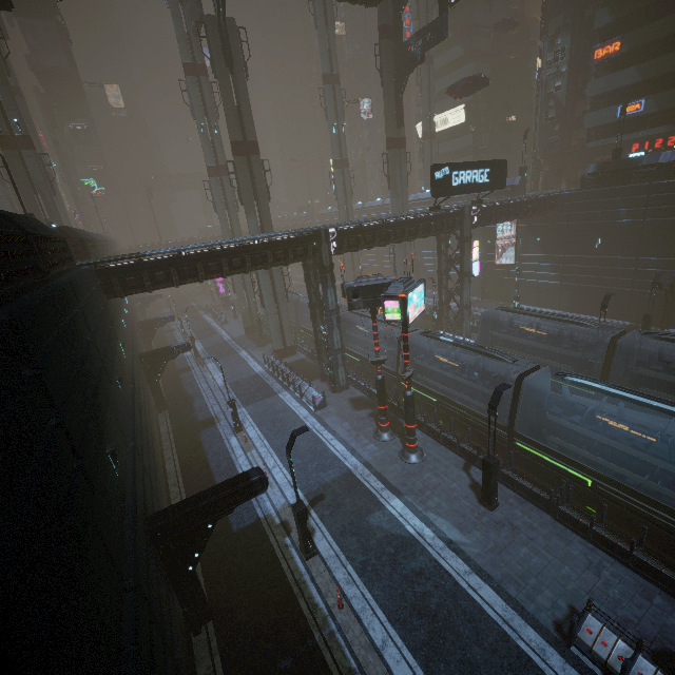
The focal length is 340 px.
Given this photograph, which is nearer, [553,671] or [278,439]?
[553,671]

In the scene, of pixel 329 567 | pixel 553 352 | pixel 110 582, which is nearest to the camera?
pixel 110 582

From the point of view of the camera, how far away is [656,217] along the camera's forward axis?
2783cm

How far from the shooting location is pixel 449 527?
14.0m

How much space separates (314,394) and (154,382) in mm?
12384

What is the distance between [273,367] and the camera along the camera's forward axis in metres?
30.5

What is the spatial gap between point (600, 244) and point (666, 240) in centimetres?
462

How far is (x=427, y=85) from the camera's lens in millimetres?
46562

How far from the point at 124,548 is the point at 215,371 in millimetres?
25650

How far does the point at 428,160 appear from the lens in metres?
49.6

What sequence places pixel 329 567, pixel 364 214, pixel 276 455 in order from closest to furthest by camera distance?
pixel 329 567, pixel 276 455, pixel 364 214

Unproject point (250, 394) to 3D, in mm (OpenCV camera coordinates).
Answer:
(-7046, 4654, 27328)

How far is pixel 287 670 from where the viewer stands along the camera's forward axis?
10.3 meters

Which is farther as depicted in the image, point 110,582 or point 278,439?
point 278,439

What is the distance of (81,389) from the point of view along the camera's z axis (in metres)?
7.76

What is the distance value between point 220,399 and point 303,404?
287 inches

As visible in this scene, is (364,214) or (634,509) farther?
(364,214)

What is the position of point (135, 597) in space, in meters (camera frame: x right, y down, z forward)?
(-4.18, 5.37, 6.98)

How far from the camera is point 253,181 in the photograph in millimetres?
28109

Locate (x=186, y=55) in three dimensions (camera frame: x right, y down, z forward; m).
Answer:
(-14.50, -27.04, 32.34)

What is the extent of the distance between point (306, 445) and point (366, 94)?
7800 cm

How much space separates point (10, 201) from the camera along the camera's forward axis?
42.8m

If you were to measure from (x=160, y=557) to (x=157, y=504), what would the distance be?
312cm
